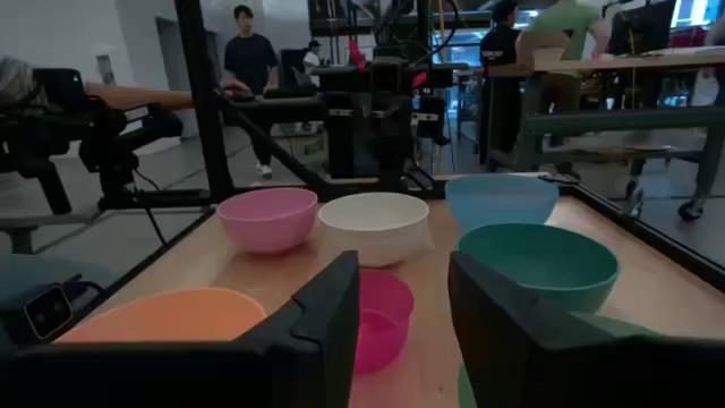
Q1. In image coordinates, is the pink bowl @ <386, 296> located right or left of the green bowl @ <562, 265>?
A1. left

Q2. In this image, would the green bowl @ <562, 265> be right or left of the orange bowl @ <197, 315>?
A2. right

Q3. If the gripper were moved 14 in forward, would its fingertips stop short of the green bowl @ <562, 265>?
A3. No.

